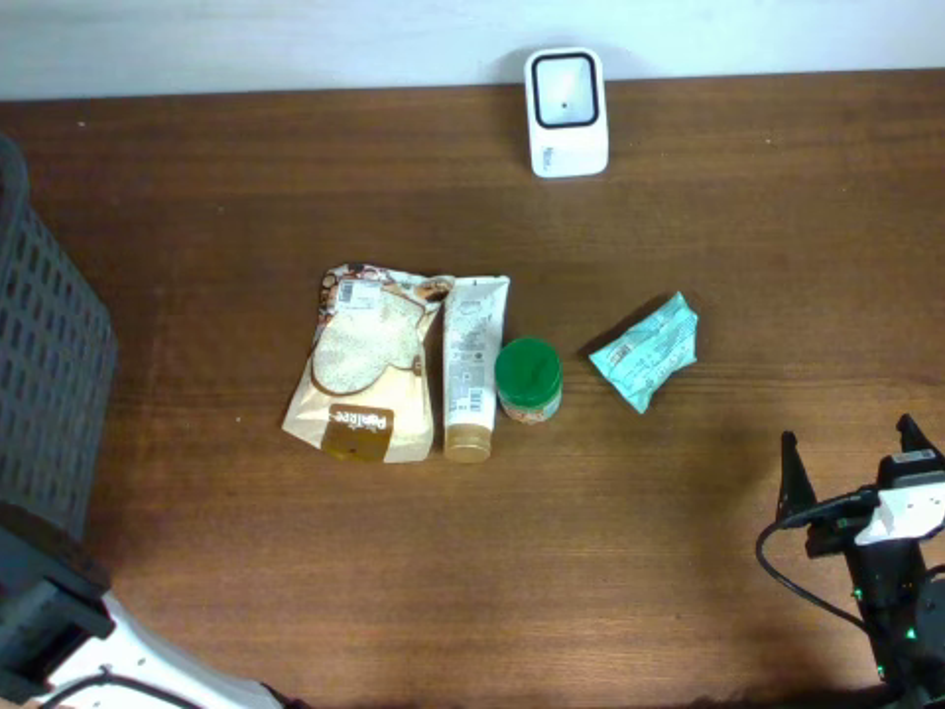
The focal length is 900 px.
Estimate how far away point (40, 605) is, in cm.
50.2
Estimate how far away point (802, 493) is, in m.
0.710
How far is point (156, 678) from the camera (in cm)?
57.6
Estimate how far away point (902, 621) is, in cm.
61.9
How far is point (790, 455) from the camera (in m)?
0.742
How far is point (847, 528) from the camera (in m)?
0.695
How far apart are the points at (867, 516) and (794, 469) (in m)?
0.066
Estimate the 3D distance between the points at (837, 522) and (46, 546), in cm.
53.8
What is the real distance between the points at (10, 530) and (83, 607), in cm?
6.8
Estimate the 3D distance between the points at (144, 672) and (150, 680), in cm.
0.9
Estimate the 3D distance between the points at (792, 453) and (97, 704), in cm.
52.9
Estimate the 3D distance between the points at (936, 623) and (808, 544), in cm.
15.3
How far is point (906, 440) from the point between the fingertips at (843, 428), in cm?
5.4
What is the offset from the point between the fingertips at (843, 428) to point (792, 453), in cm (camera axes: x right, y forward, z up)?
-5.0, -2.6, -1.9
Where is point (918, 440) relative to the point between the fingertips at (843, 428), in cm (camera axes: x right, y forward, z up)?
5.4, -2.6, -0.8
